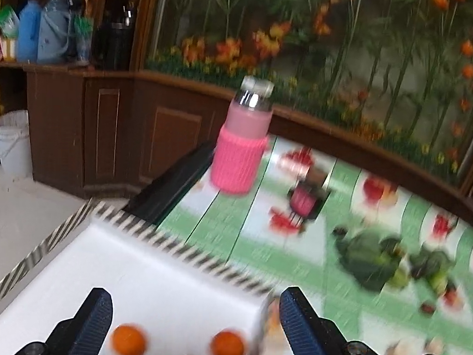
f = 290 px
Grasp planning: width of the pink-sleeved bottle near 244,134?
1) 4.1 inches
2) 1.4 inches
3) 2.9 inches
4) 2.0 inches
3
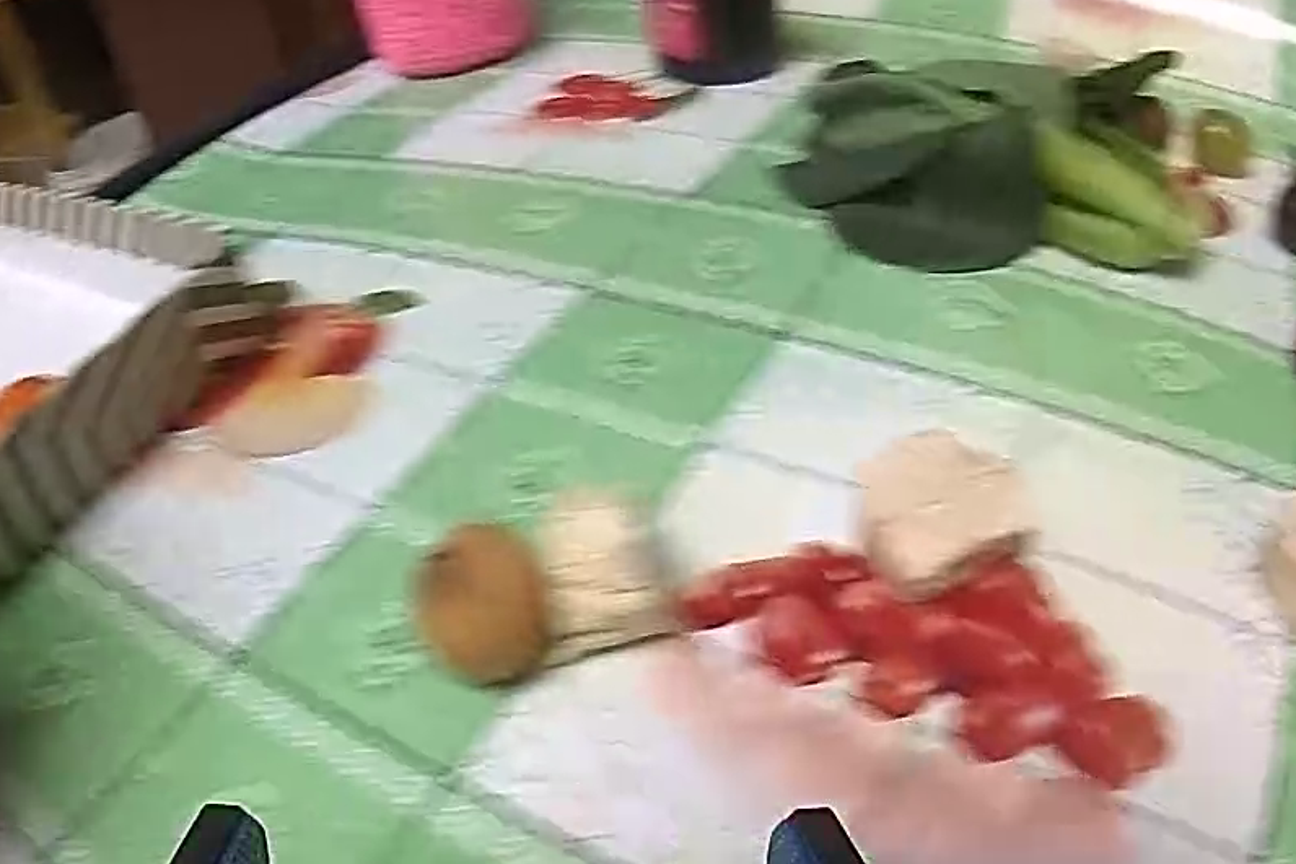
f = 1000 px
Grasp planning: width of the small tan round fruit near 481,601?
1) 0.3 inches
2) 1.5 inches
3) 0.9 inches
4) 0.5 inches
3
